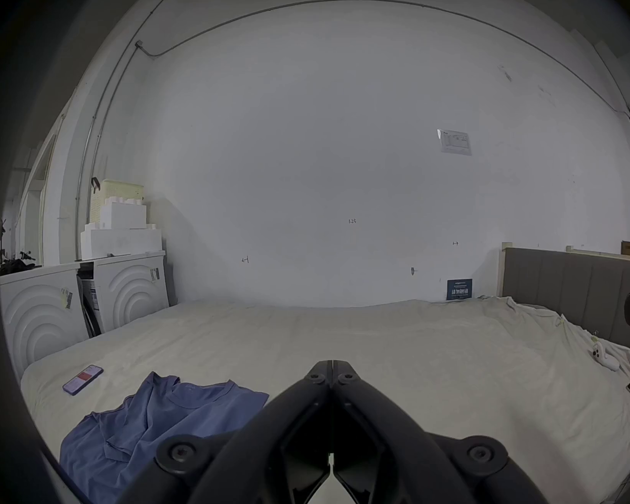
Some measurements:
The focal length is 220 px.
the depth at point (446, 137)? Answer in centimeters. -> Around 105.1 centimeters.
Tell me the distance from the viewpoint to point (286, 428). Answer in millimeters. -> Around 55 millimeters.
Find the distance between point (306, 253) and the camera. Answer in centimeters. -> Around 121.5 centimeters.
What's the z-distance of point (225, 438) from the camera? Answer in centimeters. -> Around 5.2 centimeters.
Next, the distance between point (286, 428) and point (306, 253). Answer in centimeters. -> Around 116.2 centimeters.
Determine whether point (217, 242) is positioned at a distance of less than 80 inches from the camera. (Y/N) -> Y.
